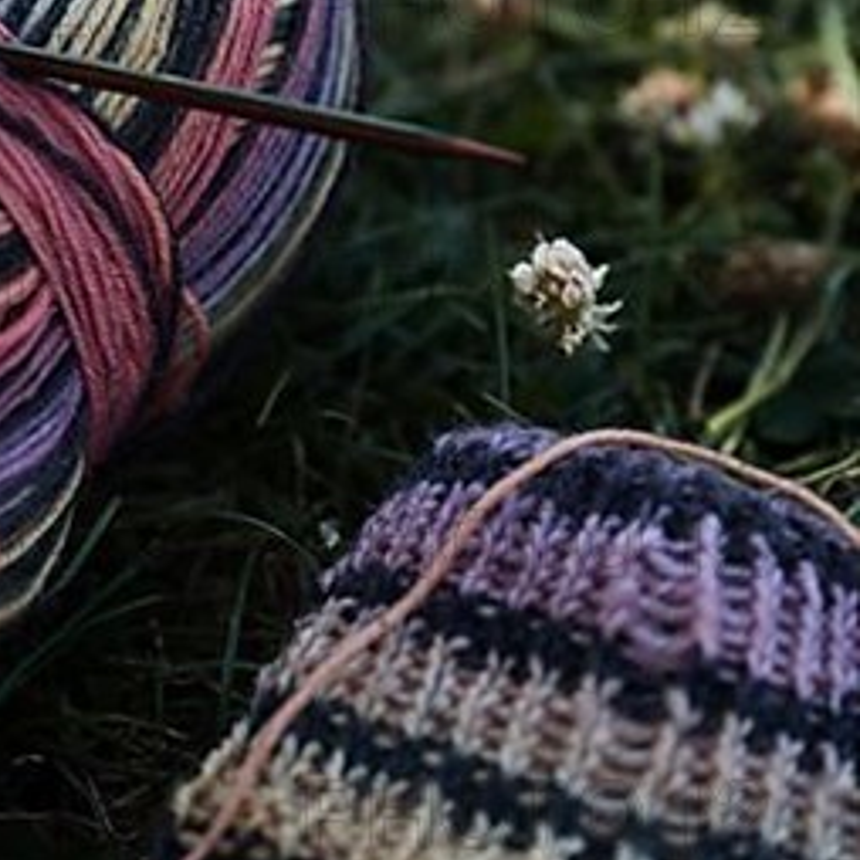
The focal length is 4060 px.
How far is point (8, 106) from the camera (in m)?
0.442
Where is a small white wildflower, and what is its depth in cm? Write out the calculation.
Location: (689, 110)
Endpoints: (621, 99), (760, 116)
Span in pixels = sqrt((760 - 621)^2 + (116 - 99)^2) = 140 px
True span ≈ 1.8 cm
Depth = focal length * true span / span in pixels = 4060 * 1.8 / 140 = 52.2 cm
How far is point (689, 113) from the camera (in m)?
0.536
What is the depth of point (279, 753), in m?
0.428
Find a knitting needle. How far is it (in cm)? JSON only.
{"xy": [255, 103], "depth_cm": 45.5}
